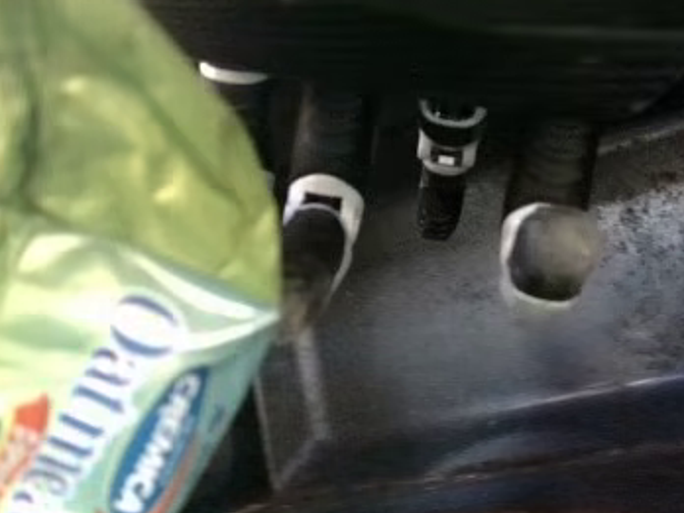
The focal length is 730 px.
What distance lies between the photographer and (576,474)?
0.895ft

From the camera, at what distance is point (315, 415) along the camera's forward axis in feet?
1.312

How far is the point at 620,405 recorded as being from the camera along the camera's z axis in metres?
0.302

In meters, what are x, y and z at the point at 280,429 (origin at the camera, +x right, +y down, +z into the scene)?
(-0.036, 0.099, 0.413)

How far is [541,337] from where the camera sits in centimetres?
33.0

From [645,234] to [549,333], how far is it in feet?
0.208

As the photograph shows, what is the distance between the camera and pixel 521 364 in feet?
1.095

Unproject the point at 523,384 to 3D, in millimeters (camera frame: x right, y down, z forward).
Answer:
(84, 60, 332)

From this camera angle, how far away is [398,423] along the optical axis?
1.211 feet

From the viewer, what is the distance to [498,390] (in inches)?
13.35

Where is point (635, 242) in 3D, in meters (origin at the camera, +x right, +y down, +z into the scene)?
(0.131, -0.007, 0.310)

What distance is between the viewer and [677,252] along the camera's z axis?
0.299m

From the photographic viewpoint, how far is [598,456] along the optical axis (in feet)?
0.937
